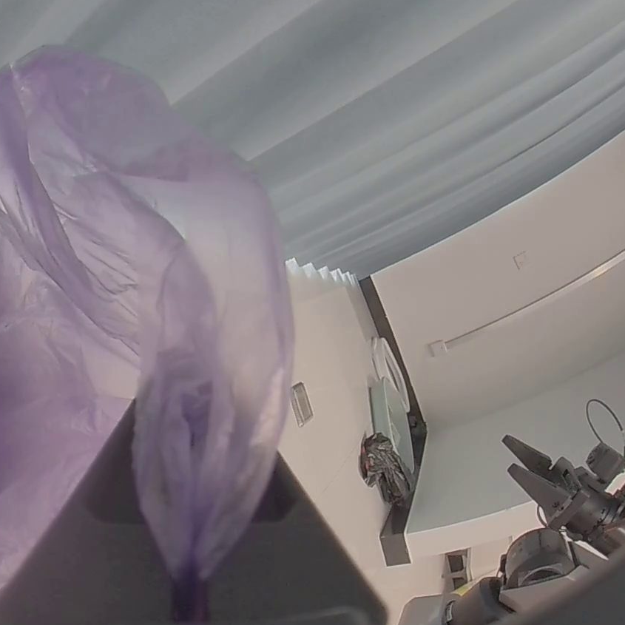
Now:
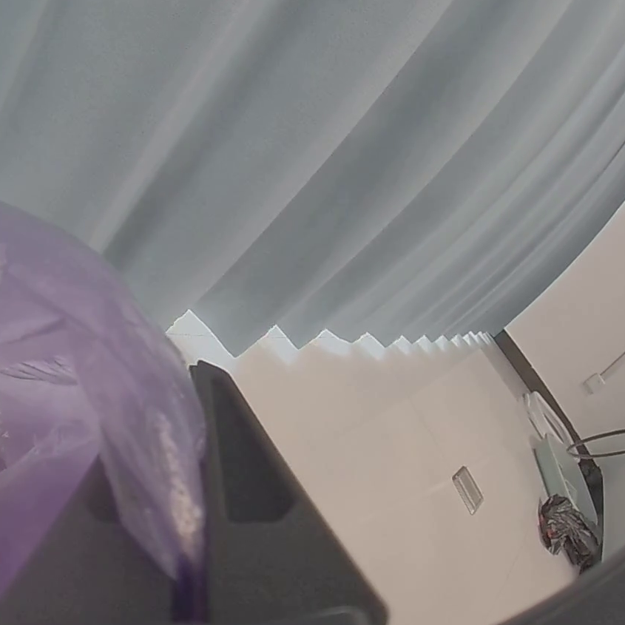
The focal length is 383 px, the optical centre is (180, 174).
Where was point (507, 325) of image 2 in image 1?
[373, 273]
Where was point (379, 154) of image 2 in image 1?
[282, 77]
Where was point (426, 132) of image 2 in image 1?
[332, 71]
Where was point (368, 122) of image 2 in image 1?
[280, 44]
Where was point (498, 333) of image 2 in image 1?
[364, 278]
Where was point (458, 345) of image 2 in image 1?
[324, 277]
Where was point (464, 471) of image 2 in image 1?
[300, 387]
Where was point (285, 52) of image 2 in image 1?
out of view
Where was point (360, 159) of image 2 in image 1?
[263, 77]
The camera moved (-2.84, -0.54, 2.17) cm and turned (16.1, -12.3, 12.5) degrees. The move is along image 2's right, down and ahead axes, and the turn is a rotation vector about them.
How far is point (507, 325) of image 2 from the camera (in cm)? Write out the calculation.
Match in image 1: (373, 273)
Lens distortion: too large to triangulate
Estimated depth ≈ 153.5 cm
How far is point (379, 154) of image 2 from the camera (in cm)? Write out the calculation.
Match in image 1: (282, 77)
Lens distortion: too large to triangulate
Estimated depth ≈ 44.5 cm
